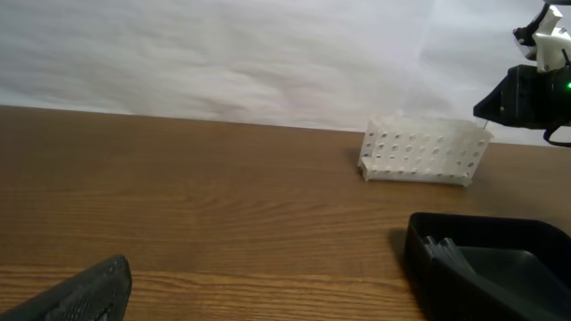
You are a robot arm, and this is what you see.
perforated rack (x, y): (x=421, y=149)
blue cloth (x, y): not in view
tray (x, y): (x=492, y=266)
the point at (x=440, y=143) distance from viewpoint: 18.2 inches
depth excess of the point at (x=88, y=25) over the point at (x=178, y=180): 3.8 inches
